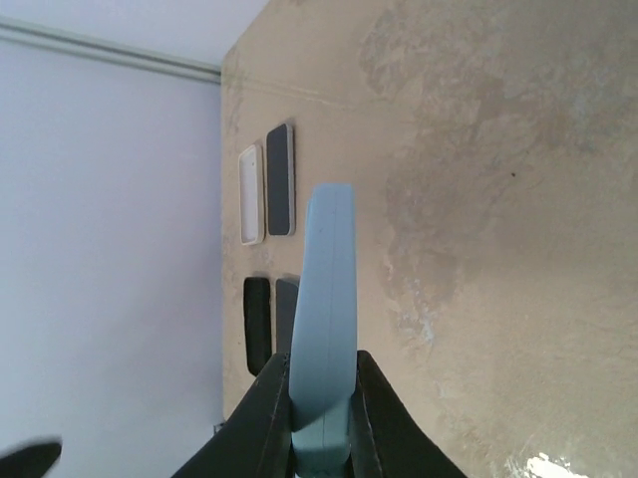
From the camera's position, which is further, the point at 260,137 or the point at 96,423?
the point at 96,423

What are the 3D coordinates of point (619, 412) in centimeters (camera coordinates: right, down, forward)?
(15.6, 9.2, 20.1)

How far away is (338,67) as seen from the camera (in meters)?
0.420

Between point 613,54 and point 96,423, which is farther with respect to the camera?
point 96,423

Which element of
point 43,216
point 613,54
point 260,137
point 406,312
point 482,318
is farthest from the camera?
point 43,216

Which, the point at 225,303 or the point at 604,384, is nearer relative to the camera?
the point at 604,384

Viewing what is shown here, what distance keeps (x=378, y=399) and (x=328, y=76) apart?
0.423m

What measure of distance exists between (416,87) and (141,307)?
637 millimetres

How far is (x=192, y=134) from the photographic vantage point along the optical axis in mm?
781

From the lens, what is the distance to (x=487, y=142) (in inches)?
10.48

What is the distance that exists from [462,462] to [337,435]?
0.268 meters

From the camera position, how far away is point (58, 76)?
0.661 m

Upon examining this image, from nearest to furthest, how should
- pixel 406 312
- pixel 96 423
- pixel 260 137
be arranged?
pixel 406 312
pixel 260 137
pixel 96 423

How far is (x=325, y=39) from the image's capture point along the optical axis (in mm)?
441

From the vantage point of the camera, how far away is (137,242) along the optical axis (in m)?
0.728

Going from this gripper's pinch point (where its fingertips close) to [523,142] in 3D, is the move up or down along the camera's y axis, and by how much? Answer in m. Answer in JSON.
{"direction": "up", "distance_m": 0.093}

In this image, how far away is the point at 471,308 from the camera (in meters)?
0.278

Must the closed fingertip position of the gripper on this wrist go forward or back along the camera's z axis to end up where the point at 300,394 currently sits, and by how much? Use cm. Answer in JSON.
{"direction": "back", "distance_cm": 2.2}

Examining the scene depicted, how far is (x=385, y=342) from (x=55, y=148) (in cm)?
64.4

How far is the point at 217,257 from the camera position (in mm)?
807

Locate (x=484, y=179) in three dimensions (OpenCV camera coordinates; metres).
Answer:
(0.114, -0.039, 0.269)

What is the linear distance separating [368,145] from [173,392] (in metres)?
0.646

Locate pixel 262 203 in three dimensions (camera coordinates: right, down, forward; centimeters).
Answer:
(-8.4, -4.9, 58.0)

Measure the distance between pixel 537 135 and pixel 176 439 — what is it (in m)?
0.819

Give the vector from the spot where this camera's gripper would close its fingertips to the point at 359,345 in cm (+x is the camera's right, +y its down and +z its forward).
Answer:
(3.9, 7.5, 29.4)

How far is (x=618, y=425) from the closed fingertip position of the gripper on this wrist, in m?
0.199

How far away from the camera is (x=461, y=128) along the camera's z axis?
28.5 cm
